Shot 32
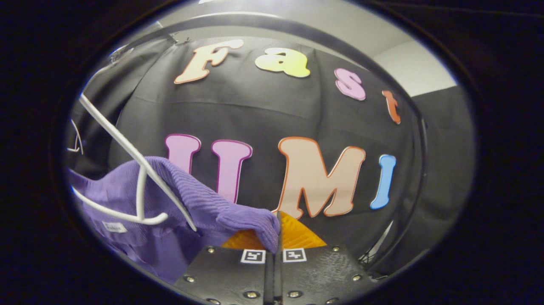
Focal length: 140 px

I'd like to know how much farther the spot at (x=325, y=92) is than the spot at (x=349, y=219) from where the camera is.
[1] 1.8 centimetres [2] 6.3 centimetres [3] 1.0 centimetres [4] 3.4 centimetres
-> 2
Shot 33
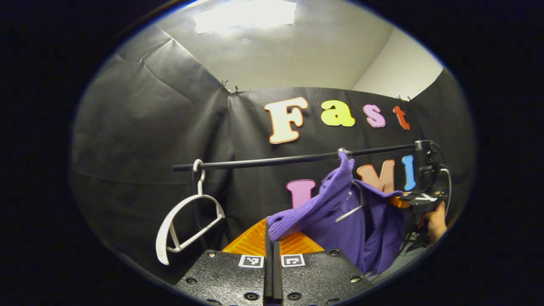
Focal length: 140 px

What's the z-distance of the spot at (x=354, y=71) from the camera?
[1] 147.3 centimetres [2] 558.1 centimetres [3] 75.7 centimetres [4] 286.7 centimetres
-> 1
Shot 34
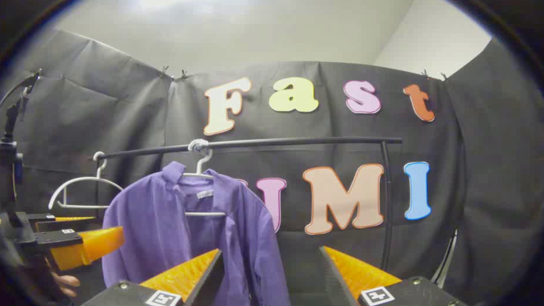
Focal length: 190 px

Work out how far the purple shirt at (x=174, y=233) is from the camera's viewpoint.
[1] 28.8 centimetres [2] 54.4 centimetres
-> 1
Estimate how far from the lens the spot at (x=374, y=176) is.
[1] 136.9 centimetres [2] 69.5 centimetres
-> 2
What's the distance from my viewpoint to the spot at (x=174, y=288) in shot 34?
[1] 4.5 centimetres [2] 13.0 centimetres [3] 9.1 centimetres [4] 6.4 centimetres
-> 4
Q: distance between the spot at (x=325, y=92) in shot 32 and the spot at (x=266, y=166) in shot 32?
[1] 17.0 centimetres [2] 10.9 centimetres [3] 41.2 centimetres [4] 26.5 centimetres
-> 3
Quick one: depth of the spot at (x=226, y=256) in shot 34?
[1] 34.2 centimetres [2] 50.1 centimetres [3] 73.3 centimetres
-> 1
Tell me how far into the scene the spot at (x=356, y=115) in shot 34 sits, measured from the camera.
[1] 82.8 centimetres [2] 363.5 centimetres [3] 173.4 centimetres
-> 1
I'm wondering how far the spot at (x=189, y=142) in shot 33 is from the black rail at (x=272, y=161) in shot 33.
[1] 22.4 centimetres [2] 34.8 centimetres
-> 2
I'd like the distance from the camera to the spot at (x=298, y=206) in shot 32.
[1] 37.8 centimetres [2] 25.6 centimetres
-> 1
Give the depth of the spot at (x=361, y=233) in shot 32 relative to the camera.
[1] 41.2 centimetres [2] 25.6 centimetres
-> 1
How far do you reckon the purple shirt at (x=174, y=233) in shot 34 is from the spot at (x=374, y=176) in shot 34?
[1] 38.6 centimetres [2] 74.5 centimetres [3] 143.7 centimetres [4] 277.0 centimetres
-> 2
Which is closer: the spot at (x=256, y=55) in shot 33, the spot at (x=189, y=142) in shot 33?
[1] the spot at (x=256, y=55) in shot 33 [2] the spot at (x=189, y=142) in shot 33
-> 2
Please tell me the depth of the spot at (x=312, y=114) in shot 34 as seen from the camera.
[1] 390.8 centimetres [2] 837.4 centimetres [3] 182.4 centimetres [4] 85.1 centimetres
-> 4
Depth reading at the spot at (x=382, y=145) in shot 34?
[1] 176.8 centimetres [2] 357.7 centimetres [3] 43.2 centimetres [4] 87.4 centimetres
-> 3
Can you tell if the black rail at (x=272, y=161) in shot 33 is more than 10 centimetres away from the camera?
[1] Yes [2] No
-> 1
